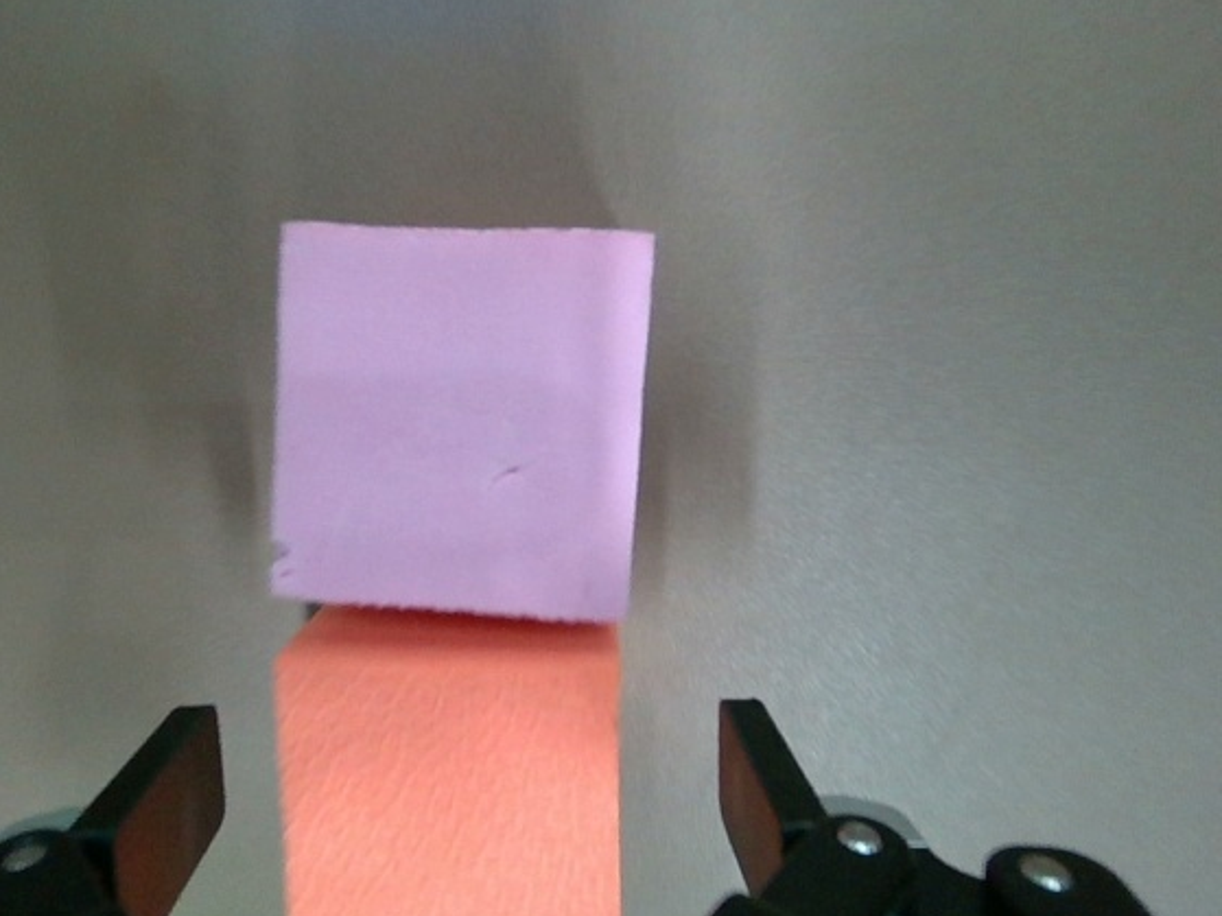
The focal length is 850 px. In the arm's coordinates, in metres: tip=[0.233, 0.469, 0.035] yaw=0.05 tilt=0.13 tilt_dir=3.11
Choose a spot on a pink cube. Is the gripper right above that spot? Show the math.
Pink cube: at (460, 423)
Spot straight below the gripper: (472, 713)
Offset right in the picture ≈ 0.003 m
Offset up in the picture ≈ 0.060 m
Picture right, in the arm's axes = (cos(yaw), sin(yaw)) = (cos(0.05), sin(0.05)) = (0.999, 0.050)
Picture up, in the arm's axes = (-sin(yaw), cos(yaw)) = (-0.050, 0.999)
Move = offset right × picture right + offset up × picture up = 0.003 × (0.999, 0.050) + 0.060 × (-0.050, 0.999) = (0.000, 0.060) m
New position = tip + move = (0.233, 0.469) + (0.000, 0.060) = (0.233, 0.529) m
Distance to move = √(0.000² + 0.060²) = 0.060 m
Lined up (within 0.02 m)? 0.060 ≥ 0.02, so no
